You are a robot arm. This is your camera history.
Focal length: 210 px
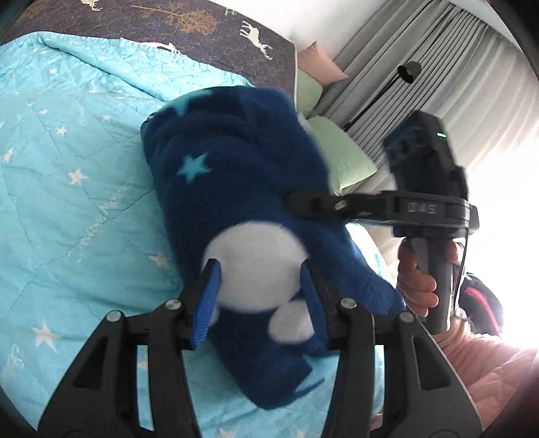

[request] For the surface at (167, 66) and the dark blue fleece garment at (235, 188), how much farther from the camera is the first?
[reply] 372 millimeters
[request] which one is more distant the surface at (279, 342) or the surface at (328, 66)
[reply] The surface at (328, 66)
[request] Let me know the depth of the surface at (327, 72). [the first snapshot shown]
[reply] 1137 millimeters
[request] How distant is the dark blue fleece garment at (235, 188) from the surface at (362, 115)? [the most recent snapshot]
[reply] 1371 millimeters
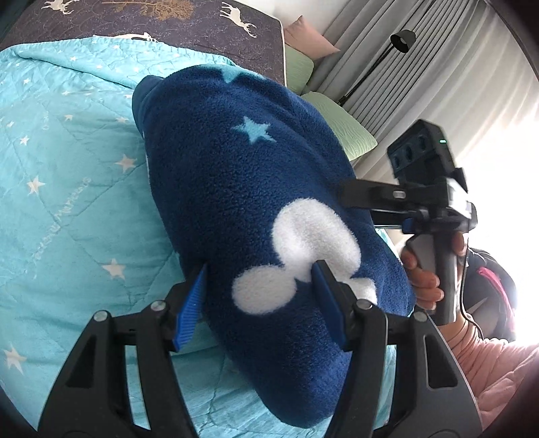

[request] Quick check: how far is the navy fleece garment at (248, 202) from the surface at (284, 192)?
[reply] 23 millimeters
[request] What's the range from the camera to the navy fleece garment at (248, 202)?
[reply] 118 millimeters
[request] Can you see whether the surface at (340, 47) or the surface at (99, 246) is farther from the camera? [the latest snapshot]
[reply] The surface at (340, 47)
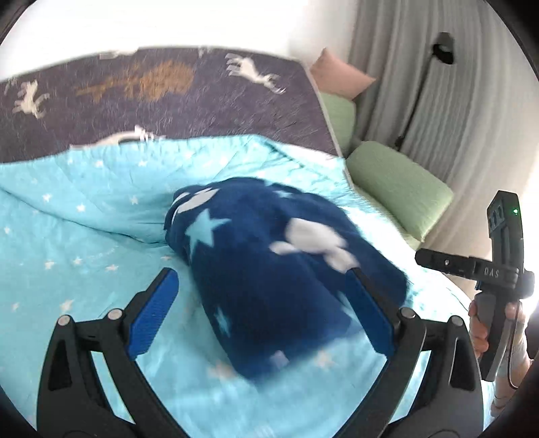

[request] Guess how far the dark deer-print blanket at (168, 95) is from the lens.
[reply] 564 millimeters
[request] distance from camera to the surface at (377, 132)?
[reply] 1018 millimeters
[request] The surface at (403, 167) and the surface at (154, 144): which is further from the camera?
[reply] The surface at (403, 167)
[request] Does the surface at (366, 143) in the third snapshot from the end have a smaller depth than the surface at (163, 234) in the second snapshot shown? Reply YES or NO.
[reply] NO
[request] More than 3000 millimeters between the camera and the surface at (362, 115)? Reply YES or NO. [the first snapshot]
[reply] NO
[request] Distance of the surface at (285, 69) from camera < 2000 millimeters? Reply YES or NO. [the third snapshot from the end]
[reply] YES
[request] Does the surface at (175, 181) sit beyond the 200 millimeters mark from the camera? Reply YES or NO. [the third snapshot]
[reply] YES
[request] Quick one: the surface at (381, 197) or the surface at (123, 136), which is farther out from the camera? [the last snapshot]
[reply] The surface at (381, 197)
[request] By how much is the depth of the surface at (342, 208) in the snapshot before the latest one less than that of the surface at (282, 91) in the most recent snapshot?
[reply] 646 millimeters
